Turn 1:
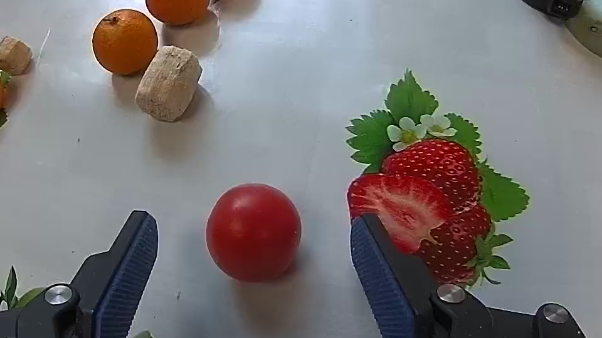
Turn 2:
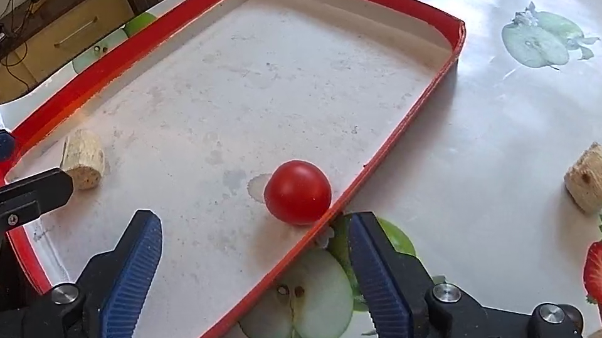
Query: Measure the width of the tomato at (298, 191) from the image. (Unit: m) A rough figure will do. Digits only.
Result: 0.03
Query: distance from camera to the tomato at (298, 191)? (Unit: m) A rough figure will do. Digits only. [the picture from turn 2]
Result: 0.18
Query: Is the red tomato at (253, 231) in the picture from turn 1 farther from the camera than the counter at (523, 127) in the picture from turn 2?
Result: no
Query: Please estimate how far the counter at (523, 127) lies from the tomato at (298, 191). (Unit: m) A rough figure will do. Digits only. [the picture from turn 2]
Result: 0.15
